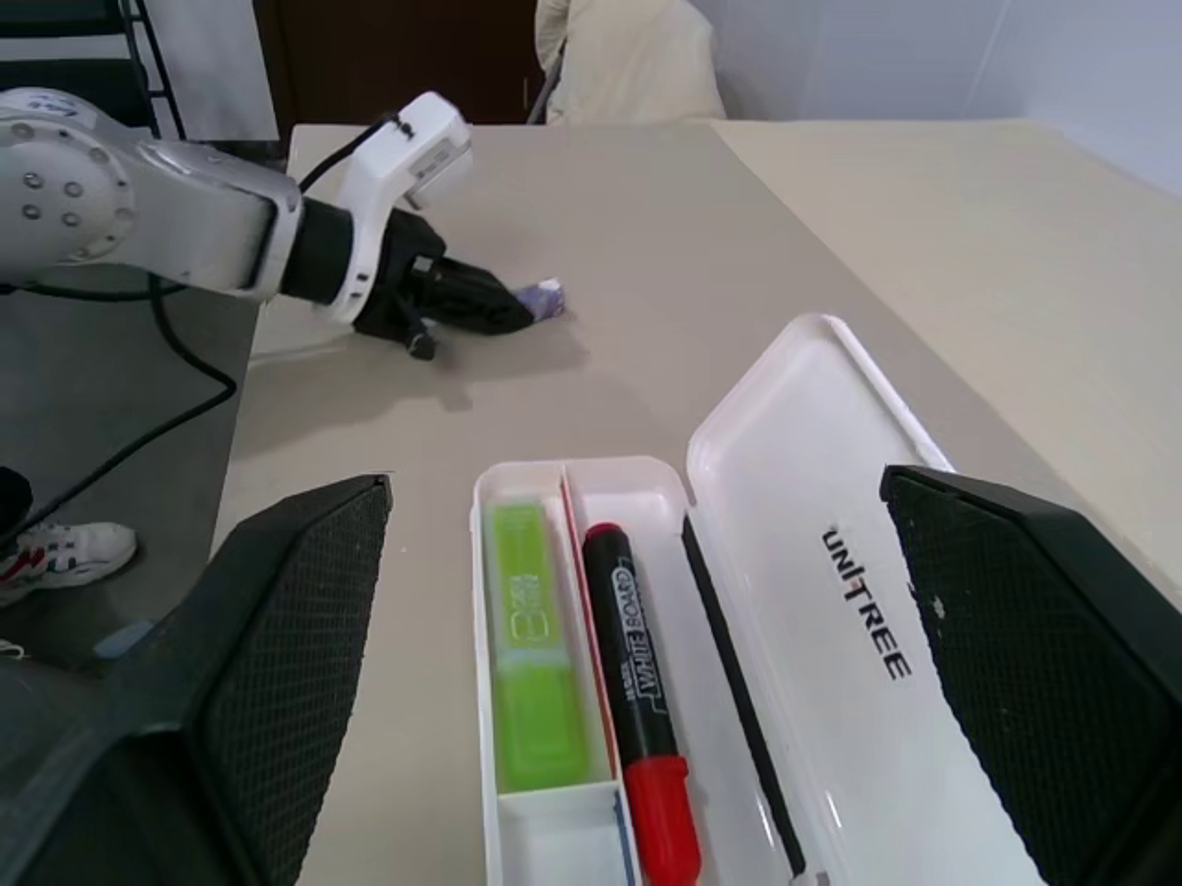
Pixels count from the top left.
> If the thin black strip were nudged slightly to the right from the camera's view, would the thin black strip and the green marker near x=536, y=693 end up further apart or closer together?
Further apart
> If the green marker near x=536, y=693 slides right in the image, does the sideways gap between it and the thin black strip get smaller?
Yes
